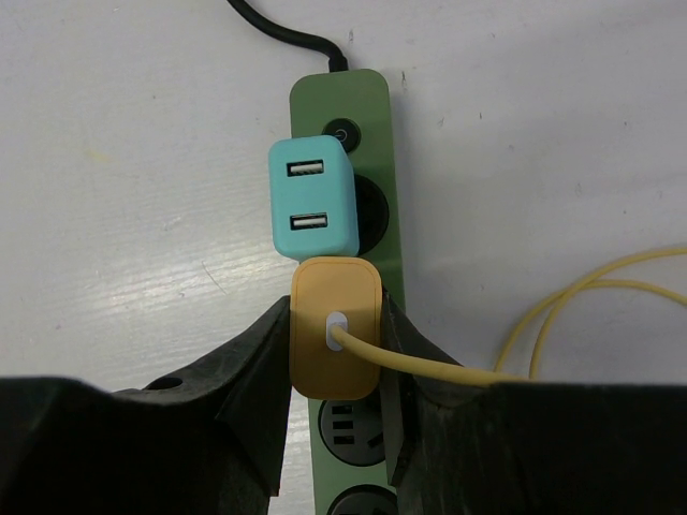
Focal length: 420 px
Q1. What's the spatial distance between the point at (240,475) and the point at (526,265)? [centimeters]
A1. around 16.8 cm

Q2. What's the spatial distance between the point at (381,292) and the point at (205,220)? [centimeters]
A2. around 12.3 cm

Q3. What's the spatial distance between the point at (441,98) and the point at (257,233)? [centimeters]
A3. around 11.7 cm

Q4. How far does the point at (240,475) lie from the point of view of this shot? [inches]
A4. around 3.3 in

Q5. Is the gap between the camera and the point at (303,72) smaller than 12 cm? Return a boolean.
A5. false

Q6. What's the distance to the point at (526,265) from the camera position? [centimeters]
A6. around 20.6 cm

